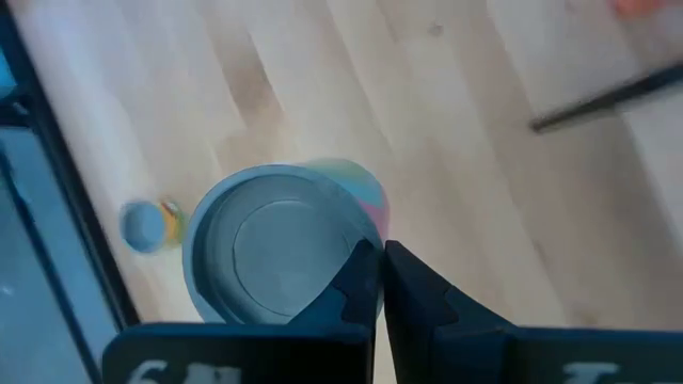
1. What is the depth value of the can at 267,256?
123 mm
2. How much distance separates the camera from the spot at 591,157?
325 mm
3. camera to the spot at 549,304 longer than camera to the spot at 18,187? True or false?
false
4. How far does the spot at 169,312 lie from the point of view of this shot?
439 mm
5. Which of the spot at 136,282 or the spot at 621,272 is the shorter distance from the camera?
the spot at 621,272
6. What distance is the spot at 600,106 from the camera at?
320 mm
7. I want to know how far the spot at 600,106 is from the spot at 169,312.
533 mm
